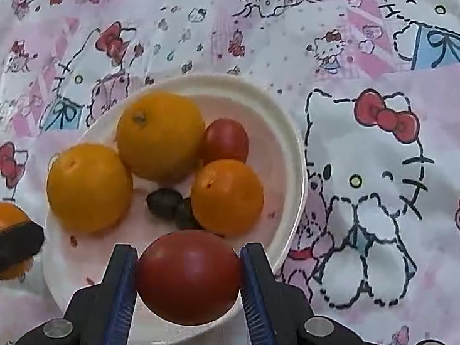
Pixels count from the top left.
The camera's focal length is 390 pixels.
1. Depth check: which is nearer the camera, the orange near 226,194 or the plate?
the orange
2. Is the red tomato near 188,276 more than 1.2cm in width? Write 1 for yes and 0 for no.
1
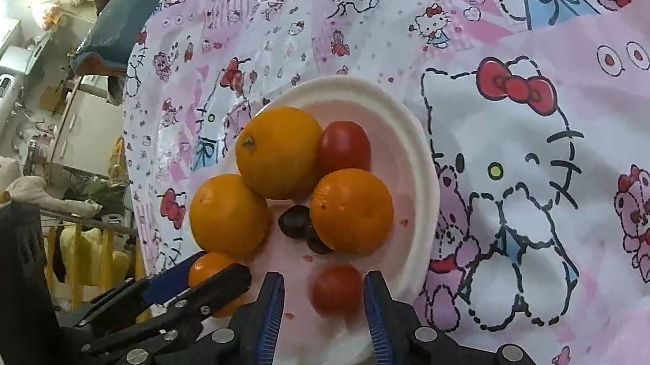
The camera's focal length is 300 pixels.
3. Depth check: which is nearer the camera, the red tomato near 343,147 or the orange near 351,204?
the orange
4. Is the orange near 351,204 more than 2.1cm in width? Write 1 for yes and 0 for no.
1
